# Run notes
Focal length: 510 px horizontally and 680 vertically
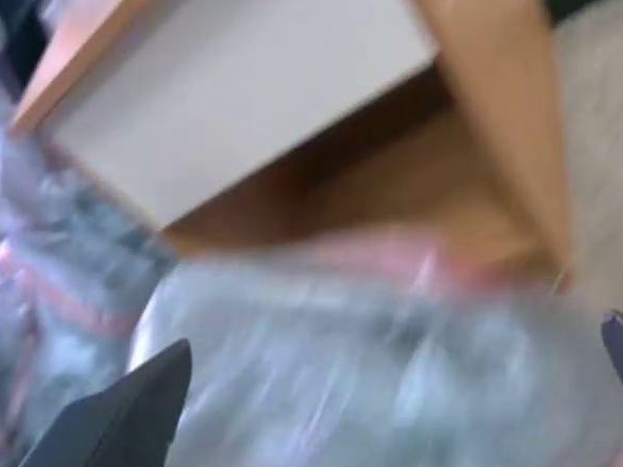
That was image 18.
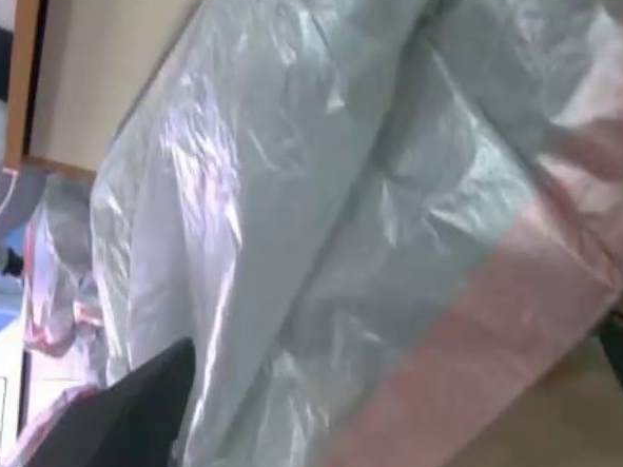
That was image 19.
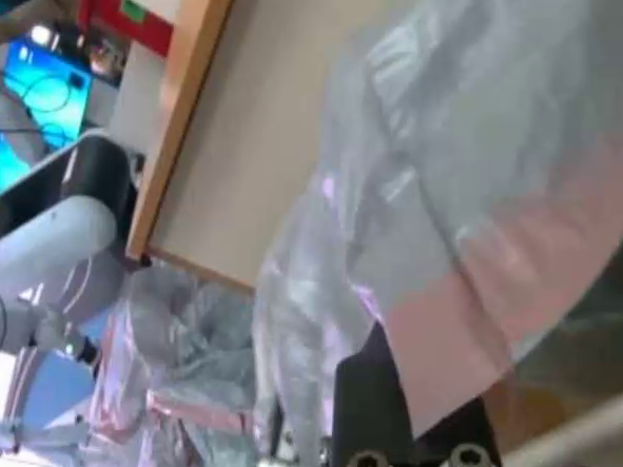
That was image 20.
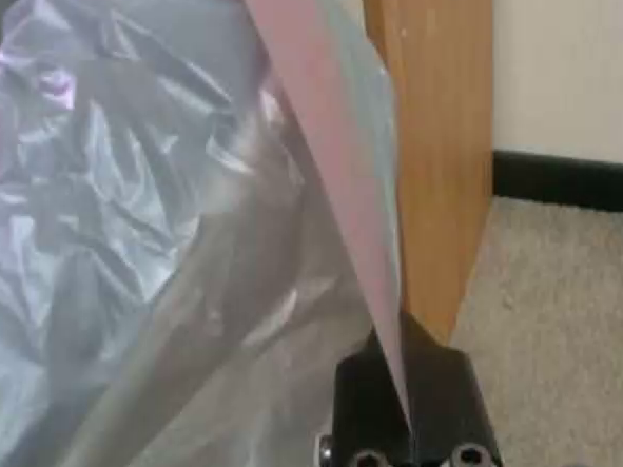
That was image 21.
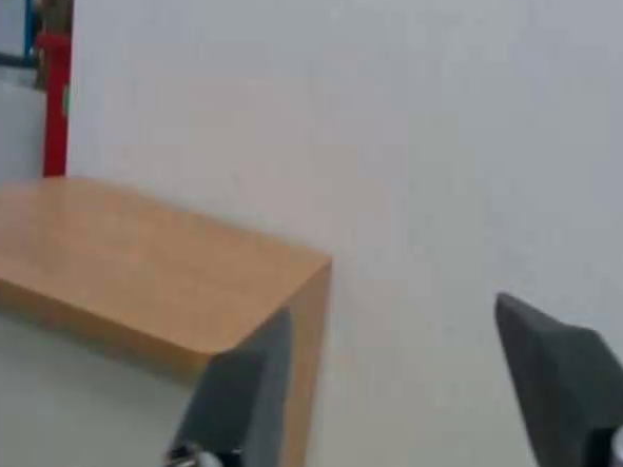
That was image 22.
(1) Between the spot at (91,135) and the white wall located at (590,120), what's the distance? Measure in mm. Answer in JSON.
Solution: {"answer_mm": 686}
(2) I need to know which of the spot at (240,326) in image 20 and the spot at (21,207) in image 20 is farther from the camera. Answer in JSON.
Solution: {"answer": "spot at (21,207) in image 20"}
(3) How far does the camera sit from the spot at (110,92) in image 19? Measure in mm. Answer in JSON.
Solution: {"answer_mm": 452}
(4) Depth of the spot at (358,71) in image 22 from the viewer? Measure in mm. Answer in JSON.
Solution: {"answer_mm": 666}
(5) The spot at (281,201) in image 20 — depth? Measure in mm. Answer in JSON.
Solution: {"answer_mm": 505}
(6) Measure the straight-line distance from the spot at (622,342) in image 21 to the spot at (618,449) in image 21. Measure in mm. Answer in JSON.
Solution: {"answer_mm": 108}
